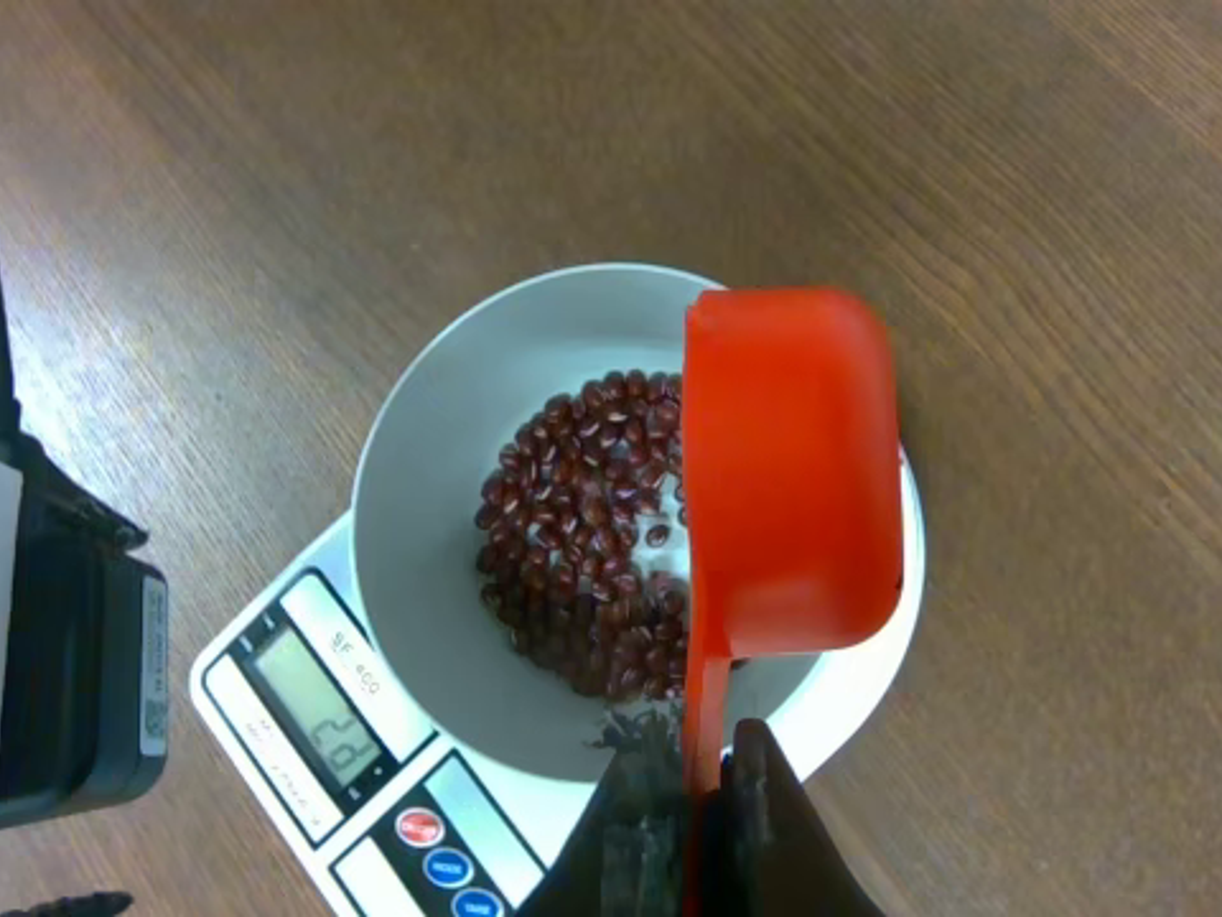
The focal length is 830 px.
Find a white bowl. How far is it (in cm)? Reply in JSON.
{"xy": [579, 322], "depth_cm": 21.6}
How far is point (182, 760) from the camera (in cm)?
27.4
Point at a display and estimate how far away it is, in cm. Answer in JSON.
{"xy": [319, 709], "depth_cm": 25.4}
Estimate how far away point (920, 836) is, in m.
0.247
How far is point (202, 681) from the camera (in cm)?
26.3
